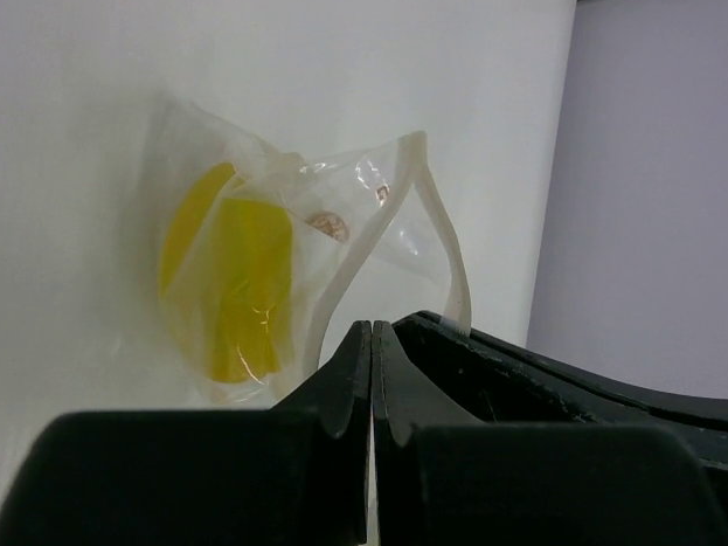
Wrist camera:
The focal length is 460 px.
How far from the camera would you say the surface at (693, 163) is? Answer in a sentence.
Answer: It's about 60.4 cm away.
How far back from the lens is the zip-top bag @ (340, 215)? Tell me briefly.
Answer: About 30.5 cm from the camera.
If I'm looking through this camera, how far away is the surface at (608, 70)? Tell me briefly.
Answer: Somewhere near 68.3 cm.
